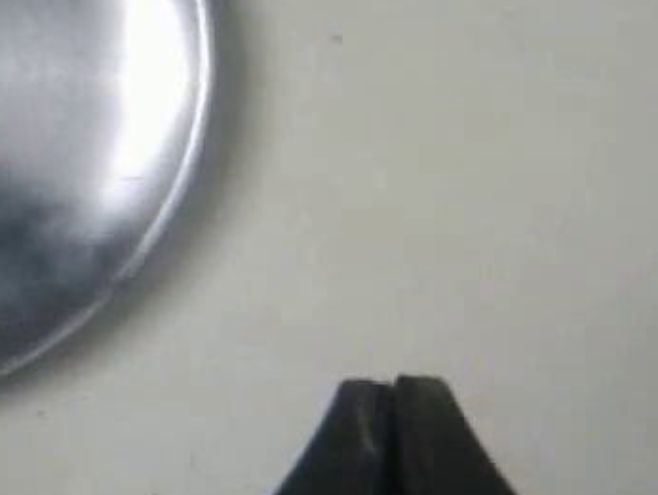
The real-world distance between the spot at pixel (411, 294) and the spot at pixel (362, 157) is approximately 2.0 inches.
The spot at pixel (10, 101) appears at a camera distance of 10.9 inches.
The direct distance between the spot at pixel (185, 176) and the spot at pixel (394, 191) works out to 3.1 inches.
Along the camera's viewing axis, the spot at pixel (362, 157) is 12.7 inches out.
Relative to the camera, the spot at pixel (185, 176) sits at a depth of 11.1 inches.
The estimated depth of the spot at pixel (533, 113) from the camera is 13.6 inches.
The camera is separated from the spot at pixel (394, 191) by 12.8 inches.
